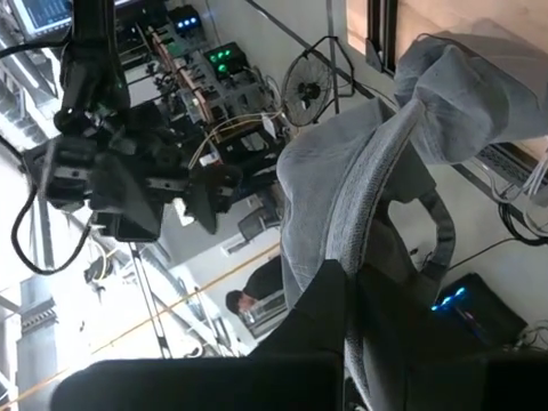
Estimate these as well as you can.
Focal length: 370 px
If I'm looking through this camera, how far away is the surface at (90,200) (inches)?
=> 13.5 inches, roughly.
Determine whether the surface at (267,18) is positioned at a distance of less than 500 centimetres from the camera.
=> yes
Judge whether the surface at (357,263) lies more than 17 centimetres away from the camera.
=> no
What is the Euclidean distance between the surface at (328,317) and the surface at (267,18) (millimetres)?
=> approx 4099 millimetres
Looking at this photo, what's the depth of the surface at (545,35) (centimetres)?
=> 46.3 centimetres.
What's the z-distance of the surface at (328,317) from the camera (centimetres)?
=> Its depth is about 7.0 centimetres.
